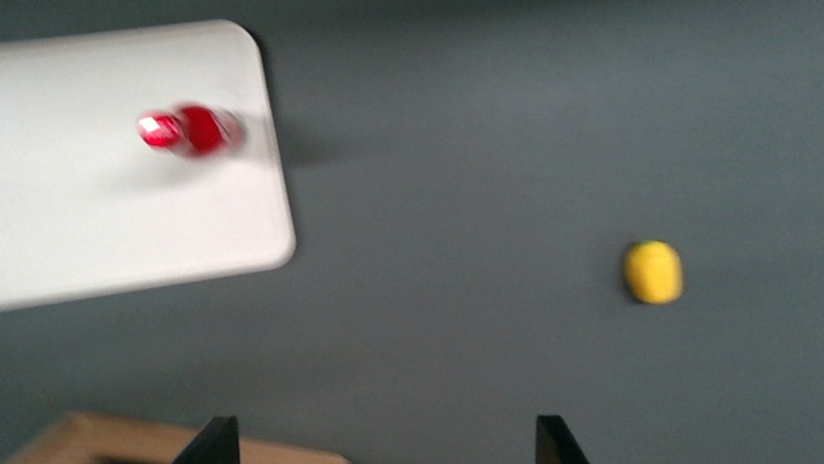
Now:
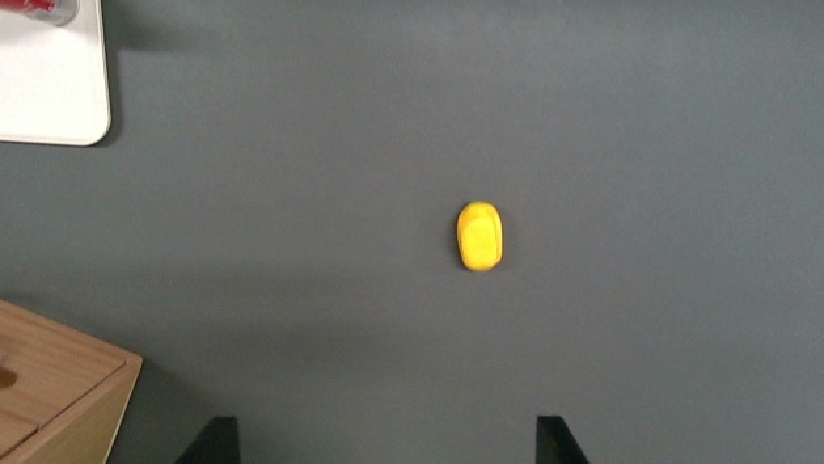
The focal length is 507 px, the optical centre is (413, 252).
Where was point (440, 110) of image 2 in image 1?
[598, 164]
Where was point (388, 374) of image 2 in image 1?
[579, 416]
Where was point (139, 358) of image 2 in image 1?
[341, 457]
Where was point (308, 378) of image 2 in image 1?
[506, 437]
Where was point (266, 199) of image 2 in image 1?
[448, 279]
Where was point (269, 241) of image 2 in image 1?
[455, 318]
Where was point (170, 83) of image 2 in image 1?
[345, 189]
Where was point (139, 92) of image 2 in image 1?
[315, 204]
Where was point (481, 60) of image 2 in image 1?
[629, 112]
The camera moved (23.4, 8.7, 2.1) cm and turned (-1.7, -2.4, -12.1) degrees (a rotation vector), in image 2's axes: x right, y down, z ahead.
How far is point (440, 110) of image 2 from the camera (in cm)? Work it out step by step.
In image 1: (598, 164)
Lens distortion: small
Corrected for the turn = (598, 164) rotated by (1.7, 2.4, 12.1) degrees = (640, 191)
Shift in x = 640 − 440 = 200 px
Pixels from centre = 640 − 413 = 227 px
Depth = (focal length × move right − pixels from centre × move ahead) ÷ shift = (507 × 23.4 − 227 × 2.1) ÷ 200 = (11863.8 − 476.7) ÷ 200 = 11387.1 ÷ 200 = 56.9 cm
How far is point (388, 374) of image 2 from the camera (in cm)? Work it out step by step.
In image 1: (579, 416)
Lens distortion: small
Corrected for the turn = (579, 416) rotated by (1.7, 2.4, 12.1) degrees = (564, 435)
Shift in x = 564 − 388 = 176 px
Pixels from centre = 564 − 413 = 151 px
Depth = (focal length × move right − pixels from centre × move ahead) ÷ shift = (507 × 23.4 − 151 × 2.1) ÷ 176 = (11863.8 − 317.1) ÷ 176 = 11546.7 ÷ 176 = 65.6 cm
